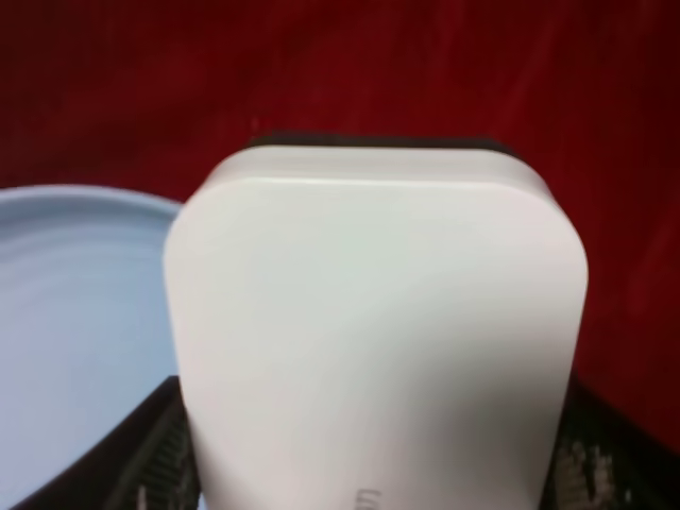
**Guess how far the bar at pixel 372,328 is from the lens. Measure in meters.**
0.096

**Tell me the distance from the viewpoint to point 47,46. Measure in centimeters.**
21.4

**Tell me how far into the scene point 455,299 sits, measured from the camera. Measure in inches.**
3.7

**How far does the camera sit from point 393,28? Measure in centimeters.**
21.2

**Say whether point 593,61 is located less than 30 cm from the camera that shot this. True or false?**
true

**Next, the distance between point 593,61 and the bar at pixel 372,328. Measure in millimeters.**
160

